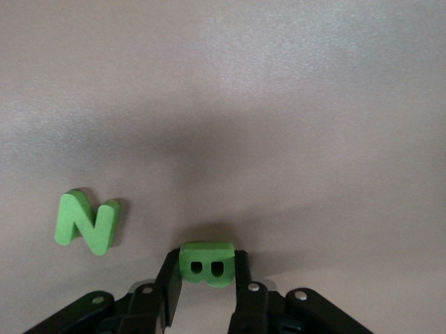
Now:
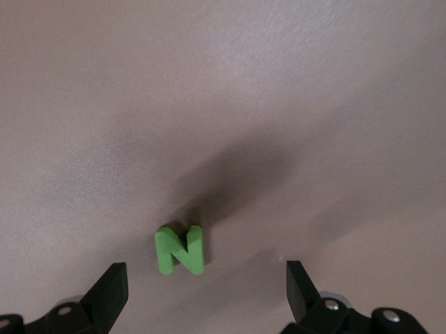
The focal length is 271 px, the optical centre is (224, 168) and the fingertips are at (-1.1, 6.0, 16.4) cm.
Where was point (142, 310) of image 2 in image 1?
[22, 277]
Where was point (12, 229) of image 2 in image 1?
out of view
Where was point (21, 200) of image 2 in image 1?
out of view
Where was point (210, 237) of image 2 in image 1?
[127, 219]
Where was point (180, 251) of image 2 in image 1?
[85, 223]
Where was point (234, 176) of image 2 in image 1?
[175, 160]
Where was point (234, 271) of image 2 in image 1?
[141, 263]
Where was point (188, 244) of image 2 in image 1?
[97, 218]
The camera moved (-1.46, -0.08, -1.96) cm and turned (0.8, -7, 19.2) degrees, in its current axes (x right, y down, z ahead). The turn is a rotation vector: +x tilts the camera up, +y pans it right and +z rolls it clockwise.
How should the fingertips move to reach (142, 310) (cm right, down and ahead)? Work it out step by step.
Same point in image 1: (22, 277)
Lens distortion: small
Without the rotation = (22, 277) rotated by (-0.8, 7, -19.2) degrees = (111, 325)
Shift in x = 111 − 142 = -31 px
Pixels from centre = 111 − 224 = -113 px
Depth = (focal length × move right − pixels from centre × move ahead) ÷ shift = (271 × (-1.46) − (-113) × (-1.96)) ÷ (-31) = (-395.66 − 221.48) ÷ (-31) = -617.14 ÷ (-31) = 19.9 cm
Right of the camera ≈ -6.1 cm
Down from the camera ≈ 10.6 cm
Offset = (right, down, depth) − fingertips = (-6.1, 10.6, 19.9) − (-1.1, 6.0, 16.4) = (-5.0, 4.6, 3.5) cm
Between the fingers? no
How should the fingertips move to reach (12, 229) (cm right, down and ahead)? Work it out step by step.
Same point in image 1: out of view, so can't triangulate
Estimated depth ≈ 18.4 cm
Right of the camera ≈ -14.6 cm
Down from the camera ≈ 4.3 cm
Offset = (right, down, depth) − fingertips = (-14.6, 4.3, 18.4) − (-1.1, 6.0, 16.4) = (-13.5, -1.7, 2.0) cm
Between the fingers? no
